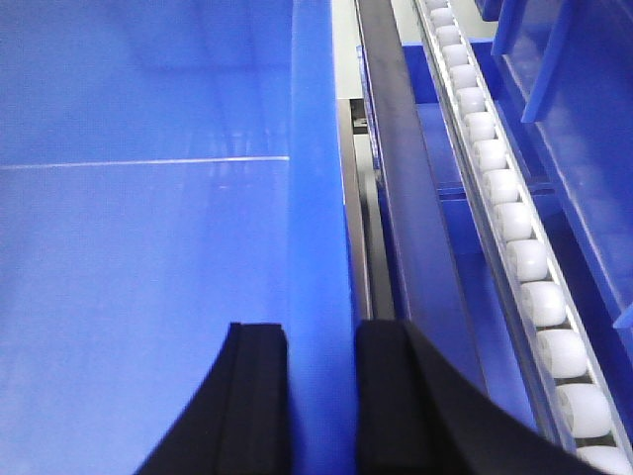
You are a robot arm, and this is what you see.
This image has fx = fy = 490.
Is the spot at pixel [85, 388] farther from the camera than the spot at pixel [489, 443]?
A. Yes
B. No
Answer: A. Yes
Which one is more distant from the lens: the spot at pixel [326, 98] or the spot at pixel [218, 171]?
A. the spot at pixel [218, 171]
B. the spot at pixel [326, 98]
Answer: A. the spot at pixel [218, 171]
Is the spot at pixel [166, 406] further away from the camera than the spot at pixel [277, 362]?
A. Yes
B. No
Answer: A. Yes
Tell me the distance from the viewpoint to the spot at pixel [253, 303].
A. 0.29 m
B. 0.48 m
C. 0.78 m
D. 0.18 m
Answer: A. 0.29 m
